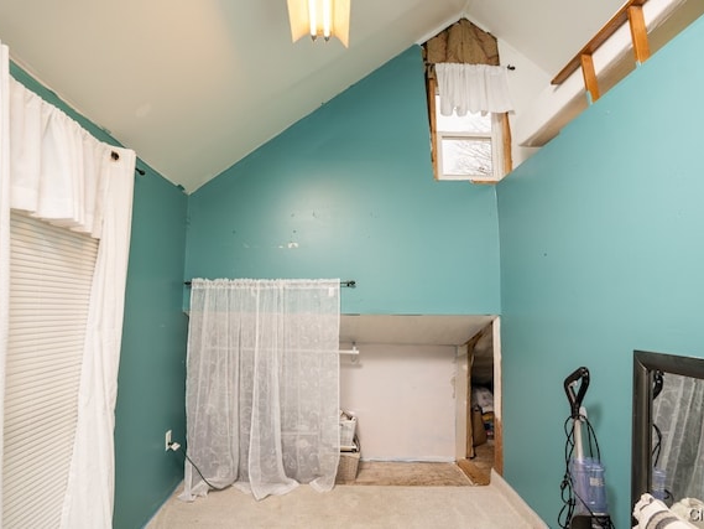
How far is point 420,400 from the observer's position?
279 cm

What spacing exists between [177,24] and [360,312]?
185 cm

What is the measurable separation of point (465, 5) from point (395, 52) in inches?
23.7

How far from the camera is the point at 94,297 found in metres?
1.34

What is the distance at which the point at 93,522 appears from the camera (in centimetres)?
123

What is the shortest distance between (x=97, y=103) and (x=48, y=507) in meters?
1.60

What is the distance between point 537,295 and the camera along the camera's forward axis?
6.19 ft

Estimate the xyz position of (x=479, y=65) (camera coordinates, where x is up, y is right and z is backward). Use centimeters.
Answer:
(151, 96, -254)

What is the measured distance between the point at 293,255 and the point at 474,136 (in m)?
1.66

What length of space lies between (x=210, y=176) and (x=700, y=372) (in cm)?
267

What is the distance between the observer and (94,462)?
126cm

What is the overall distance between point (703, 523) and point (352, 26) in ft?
8.30

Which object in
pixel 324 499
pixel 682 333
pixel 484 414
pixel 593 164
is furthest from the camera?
pixel 484 414

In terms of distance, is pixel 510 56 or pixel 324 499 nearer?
pixel 324 499

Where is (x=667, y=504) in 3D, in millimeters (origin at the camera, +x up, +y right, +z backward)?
(-740, 970, -1055)

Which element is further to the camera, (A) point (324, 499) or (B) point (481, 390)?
(B) point (481, 390)

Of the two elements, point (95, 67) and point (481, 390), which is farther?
point (481, 390)

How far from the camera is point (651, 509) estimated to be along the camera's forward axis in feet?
3.39

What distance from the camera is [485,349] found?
2.91 metres

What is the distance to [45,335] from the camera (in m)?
1.19

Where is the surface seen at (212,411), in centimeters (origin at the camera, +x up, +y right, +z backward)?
(-99, -95, -219)

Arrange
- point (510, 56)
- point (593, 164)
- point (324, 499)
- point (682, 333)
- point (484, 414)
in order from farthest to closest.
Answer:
point (484, 414) > point (510, 56) > point (324, 499) > point (593, 164) > point (682, 333)

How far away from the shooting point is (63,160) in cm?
114
